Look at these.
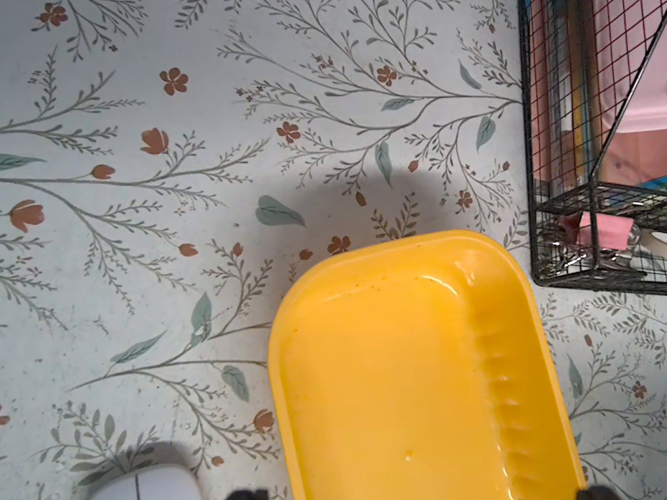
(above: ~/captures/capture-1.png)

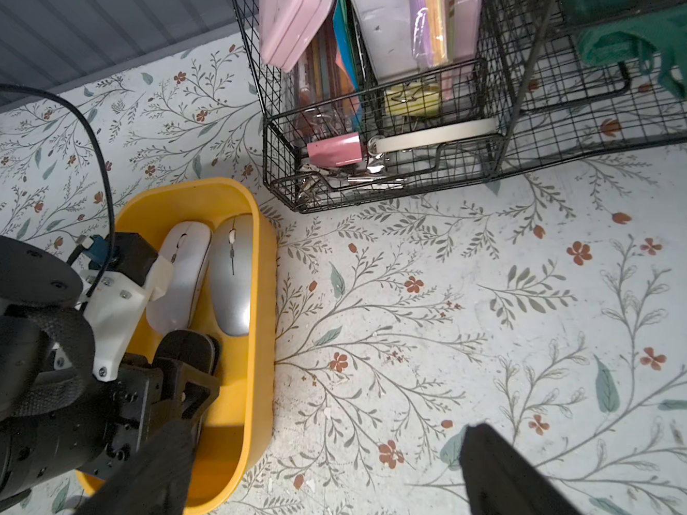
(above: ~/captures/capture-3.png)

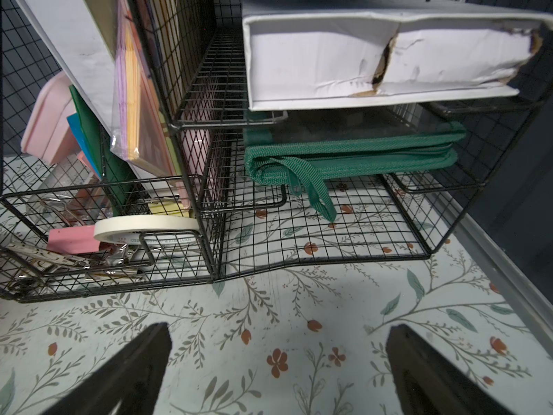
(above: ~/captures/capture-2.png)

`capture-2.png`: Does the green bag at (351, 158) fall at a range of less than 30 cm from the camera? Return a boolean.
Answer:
True
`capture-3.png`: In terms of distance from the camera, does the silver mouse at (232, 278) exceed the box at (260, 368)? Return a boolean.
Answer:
True
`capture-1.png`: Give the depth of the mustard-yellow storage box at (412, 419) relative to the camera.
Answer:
The scene depth at the mustard-yellow storage box at (412, 419) is 30.6 cm.
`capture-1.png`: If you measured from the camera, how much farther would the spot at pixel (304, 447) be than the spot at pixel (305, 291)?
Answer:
The spot at pixel (304, 447) is farther from the camera than the spot at pixel (305, 291) by 3.9 cm.
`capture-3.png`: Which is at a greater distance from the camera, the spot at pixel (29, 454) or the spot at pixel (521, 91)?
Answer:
Ranking the spot at pixel (29, 454) and the spot at pixel (521, 91) by depth, the farther comes out as the spot at pixel (521, 91).
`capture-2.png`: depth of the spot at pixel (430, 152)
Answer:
Relative to the camera, the spot at pixel (430, 152) sits at a depth of 17.4 cm.
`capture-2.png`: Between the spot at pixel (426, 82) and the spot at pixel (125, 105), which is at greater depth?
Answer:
Depth comparison of the spot at pixel (426, 82) and the spot at pixel (125, 105): the farther is the spot at pixel (125, 105).
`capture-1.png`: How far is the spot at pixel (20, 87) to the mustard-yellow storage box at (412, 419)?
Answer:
Measured point to point, the spot at pixel (20, 87) and the mustard-yellow storage box at (412, 419) are 29.0 cm apart.
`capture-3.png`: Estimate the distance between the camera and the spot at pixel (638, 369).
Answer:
The spot at pixel (638, 369) is at a depth of 25.6 cm.
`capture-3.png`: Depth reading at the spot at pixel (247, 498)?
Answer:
Measured from the camera, the spot at pixel (247, 498) is 30.5 cm away.
